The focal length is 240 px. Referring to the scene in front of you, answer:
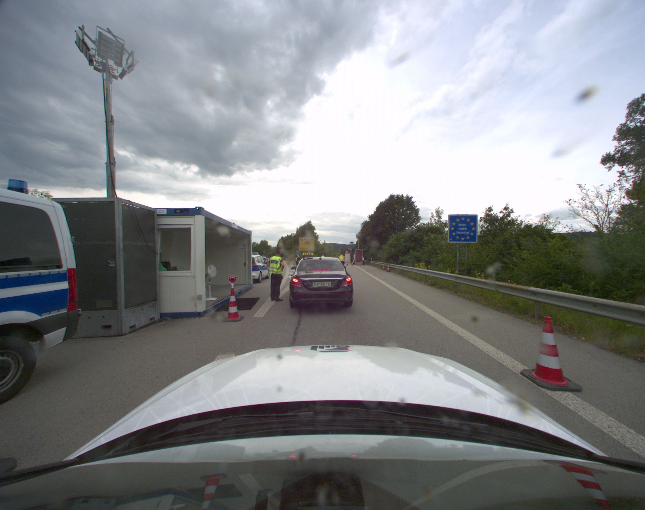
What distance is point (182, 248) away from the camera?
985 centimetres

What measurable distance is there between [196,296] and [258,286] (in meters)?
6.34

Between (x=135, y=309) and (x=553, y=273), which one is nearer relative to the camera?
(x=135, y=309)

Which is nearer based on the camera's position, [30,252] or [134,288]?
[30,252]

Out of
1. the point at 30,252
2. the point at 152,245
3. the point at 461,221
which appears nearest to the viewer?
the point at 30,252

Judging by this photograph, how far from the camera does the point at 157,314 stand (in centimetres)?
592

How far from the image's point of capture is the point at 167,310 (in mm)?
6161

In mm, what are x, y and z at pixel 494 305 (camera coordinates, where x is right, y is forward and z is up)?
(4892, 7054, -1494)

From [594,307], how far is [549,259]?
4.52m

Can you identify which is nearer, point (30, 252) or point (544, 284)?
point (30, 252)

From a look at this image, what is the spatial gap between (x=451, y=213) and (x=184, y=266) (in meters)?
13.5

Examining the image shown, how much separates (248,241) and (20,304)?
375 inches

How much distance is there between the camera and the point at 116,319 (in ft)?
15.5

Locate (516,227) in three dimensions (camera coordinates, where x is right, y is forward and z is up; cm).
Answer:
(1120, 1428, 154)

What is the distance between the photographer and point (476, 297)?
8.37 m

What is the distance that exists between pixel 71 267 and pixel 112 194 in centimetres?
278

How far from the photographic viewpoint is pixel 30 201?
294 centimetres

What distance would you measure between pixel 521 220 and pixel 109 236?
1810 centimetres

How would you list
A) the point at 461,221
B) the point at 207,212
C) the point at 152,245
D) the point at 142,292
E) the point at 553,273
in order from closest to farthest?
the point at 142,292, the point at 152,245, the point at 207,212, the point at 553,273, the point at 461,221

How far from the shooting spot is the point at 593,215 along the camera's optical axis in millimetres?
8902

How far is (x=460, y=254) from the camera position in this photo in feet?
53.8

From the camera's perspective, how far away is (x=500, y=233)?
46.3 ft

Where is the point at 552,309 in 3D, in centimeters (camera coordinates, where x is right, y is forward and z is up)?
(517, 554, -126)
